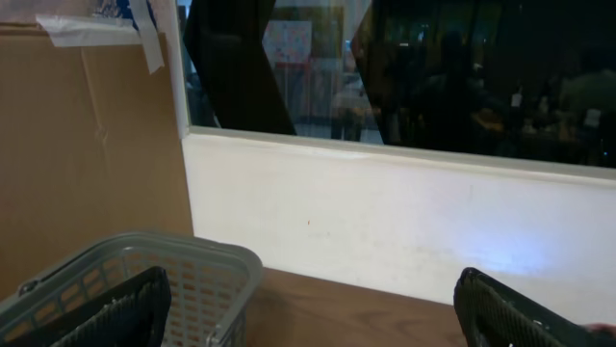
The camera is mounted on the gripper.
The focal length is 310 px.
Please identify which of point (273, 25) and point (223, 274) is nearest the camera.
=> Point (223, 274)
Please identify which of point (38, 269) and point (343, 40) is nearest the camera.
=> Point (38, 269)
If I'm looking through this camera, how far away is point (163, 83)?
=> About 72.1 cm
